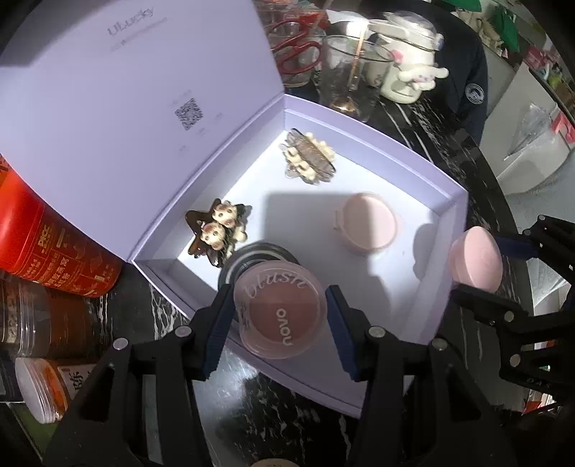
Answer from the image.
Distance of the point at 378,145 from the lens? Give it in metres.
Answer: approx. 0.200 meters
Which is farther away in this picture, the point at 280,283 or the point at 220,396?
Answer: the point at 220,396
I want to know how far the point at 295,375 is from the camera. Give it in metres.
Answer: approx. 0.142 meters
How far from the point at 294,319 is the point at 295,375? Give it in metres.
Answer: approx. 0.070 meters
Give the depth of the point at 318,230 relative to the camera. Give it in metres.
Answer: approx. 0.210 meters
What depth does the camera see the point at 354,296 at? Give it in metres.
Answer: approx. 0.186 meters
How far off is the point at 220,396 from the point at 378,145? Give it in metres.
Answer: approx. 0.290 meters
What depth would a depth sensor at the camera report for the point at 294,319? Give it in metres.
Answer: approx. 0.112 meters
